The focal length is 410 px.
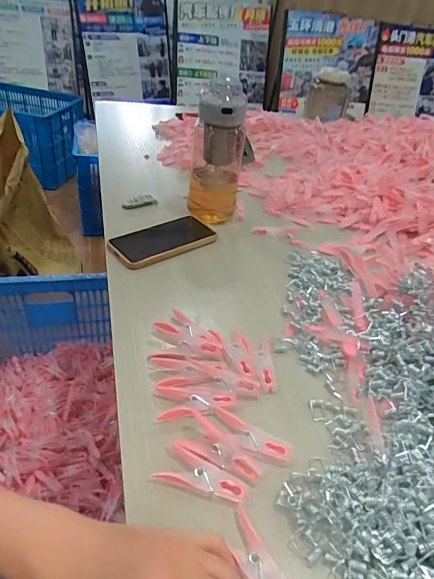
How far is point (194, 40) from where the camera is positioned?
2.436 meters

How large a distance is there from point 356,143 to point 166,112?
54.1 centimetres

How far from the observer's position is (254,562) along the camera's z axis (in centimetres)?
29.4

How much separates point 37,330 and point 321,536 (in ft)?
3.239

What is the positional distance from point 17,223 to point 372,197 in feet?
3.545

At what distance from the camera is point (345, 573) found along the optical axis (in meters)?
0.302

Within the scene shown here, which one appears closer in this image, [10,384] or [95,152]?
[10,384]

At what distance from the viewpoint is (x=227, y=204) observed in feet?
2.232

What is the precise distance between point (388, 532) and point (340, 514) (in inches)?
1.43

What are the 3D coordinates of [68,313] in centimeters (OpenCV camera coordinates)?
(-40.3, 6.6, 112.0)

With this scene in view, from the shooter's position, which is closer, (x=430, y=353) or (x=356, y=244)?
(x=430, y=353)

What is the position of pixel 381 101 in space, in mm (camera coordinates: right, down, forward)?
(997, -1139, 2499)

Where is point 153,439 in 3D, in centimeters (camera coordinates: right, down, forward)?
(-5.8, 13.7, 37.6)

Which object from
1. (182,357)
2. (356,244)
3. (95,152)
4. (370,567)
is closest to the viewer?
(370,567)

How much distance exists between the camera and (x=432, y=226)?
70.0 cm

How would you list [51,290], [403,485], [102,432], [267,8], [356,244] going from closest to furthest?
[403,485], [356,244], [102,432], [51,290], [267,8]

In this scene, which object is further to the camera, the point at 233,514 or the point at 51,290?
the point at 51,290

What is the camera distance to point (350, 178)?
2.606 ft

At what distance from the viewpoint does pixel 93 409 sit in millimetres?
974

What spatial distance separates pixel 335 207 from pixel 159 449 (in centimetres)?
54.7

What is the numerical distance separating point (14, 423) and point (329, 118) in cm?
113.3

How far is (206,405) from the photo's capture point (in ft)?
1.308

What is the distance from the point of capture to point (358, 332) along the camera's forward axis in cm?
49.6
